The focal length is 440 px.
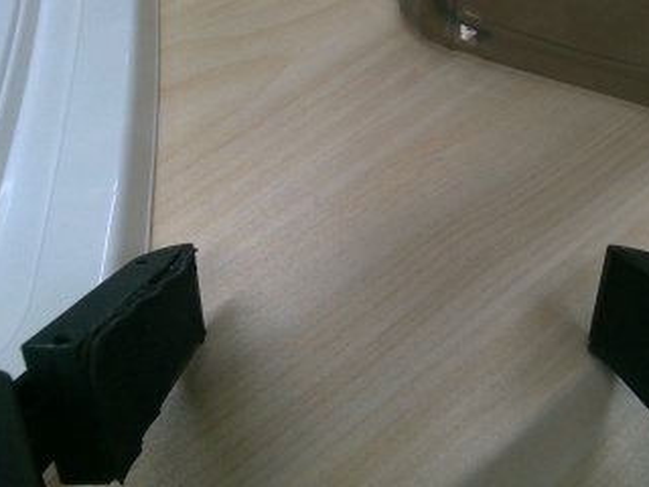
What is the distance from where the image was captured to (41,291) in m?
0.11

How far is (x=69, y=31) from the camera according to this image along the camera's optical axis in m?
0.15

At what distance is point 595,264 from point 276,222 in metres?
0.08

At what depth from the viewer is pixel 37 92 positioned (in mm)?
139

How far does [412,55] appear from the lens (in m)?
0.14

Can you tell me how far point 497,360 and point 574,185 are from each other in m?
0.05

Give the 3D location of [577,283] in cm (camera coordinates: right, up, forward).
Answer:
(6.0, -0.9, 10.0)

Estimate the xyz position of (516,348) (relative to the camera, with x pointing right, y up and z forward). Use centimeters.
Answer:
(4.3, -2.3, 9.5)

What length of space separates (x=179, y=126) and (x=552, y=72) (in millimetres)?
113

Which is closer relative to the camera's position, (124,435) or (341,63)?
(124,435)

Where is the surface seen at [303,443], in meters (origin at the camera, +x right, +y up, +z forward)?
(-0.004, -0.041, 0.090)

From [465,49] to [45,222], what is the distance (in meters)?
0.13

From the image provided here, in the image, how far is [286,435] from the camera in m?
0.09

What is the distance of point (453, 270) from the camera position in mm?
104

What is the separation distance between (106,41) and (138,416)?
5.04 inches

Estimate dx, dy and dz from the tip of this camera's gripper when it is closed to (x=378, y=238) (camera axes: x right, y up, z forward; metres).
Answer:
(-0.005, 0.009, -0.003)

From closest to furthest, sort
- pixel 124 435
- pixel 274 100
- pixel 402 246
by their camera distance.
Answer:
1. pixel 124 435
2. pixel 402 246
3. pixel 274 100

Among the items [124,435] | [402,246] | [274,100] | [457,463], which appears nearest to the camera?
[124,435]

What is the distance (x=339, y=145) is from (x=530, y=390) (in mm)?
78

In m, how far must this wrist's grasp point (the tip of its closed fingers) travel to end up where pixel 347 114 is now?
0.05

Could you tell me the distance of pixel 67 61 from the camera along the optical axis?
14.4 centimetres

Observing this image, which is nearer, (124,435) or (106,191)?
(124,435)

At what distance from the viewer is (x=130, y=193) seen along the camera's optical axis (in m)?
0.12

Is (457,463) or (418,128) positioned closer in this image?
(457,463)

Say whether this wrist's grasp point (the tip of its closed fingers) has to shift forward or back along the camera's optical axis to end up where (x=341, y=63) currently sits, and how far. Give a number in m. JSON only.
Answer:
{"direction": "forward", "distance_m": 0.025}

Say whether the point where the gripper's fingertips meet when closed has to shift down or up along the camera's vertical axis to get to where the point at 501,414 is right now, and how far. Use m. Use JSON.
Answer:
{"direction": "down", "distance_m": 0.028}

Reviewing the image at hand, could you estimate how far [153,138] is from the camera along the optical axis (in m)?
0.13
